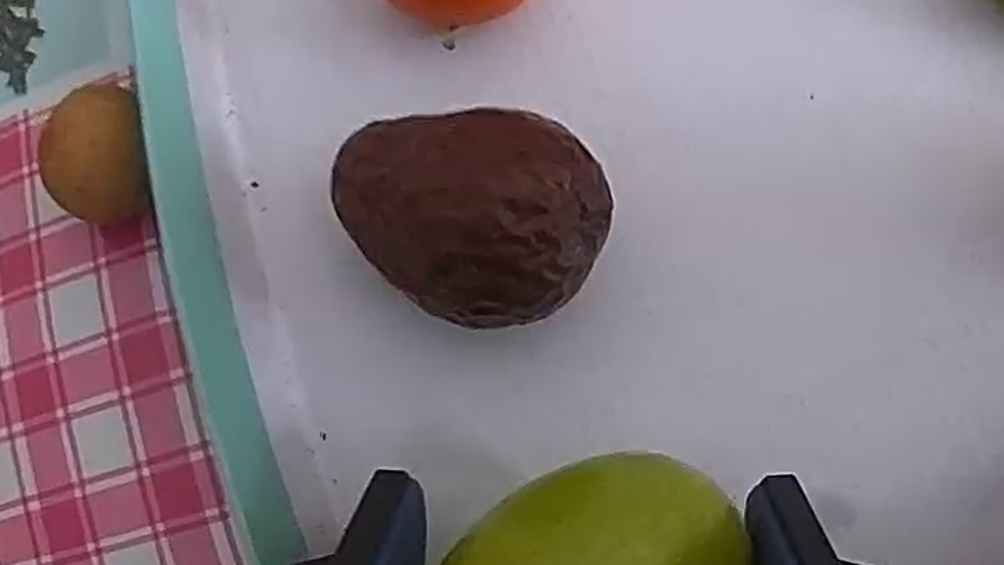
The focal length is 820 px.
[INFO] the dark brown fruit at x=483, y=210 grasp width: 1.6 inches.
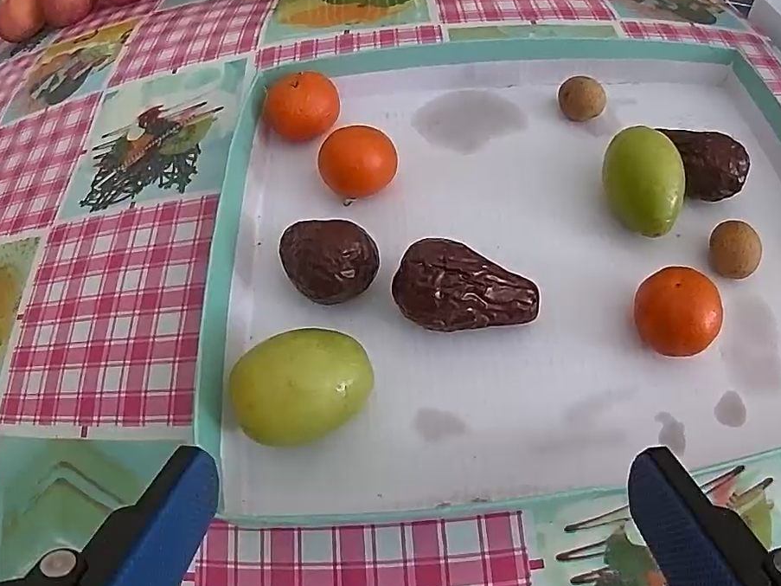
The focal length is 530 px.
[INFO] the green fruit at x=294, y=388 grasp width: 1.9 inches.
